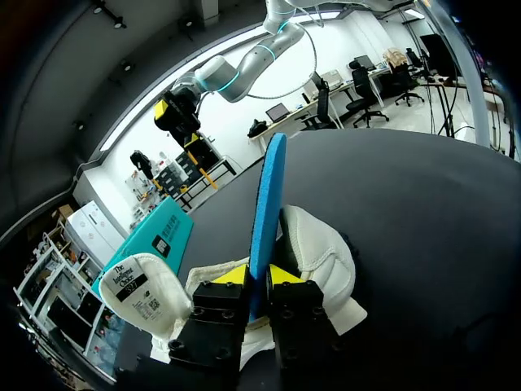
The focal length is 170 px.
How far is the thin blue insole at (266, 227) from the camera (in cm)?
10.6
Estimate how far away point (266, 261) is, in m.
0.109
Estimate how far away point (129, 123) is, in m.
2.376
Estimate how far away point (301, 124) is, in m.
2.866
